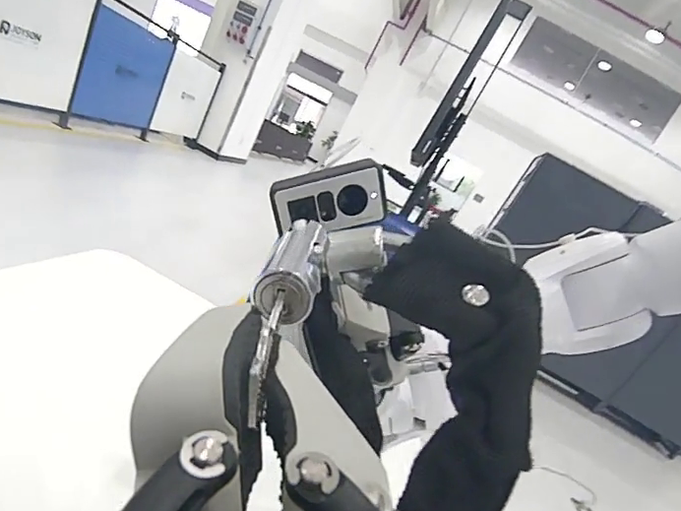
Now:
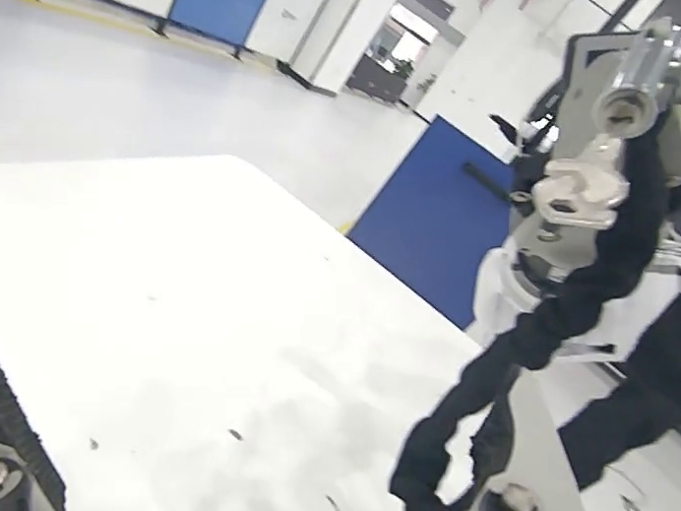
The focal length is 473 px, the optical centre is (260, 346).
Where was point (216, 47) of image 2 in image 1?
[122, 132]
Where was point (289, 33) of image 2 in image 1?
[191, 112]
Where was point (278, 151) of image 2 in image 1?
[191, 221]
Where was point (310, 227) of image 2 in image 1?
[183, 308]
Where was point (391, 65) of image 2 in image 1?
[294, 128]
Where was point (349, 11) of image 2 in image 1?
[244, 86]
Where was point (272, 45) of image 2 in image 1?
[176, 124]
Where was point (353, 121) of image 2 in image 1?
[263, 183]
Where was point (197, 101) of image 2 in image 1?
[105, 186]
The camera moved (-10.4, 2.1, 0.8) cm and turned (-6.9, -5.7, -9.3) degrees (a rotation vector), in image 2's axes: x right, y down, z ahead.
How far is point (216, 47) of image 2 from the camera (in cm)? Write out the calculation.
In image 1: (122, 132)
Lens distortion: small
Without the rotation = (122, 132) rotated by (6.9, 5.7, 9.3) degrees = (207, 48)
Disparity in x = 207 - 216 = -9 px, too small to triangulate
Depth ~ 468.7 cm
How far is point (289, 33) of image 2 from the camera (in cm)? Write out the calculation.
In image 1: (191, 112)
Lens distortion: too large to triangulate
Depth ~ 498.1 cm
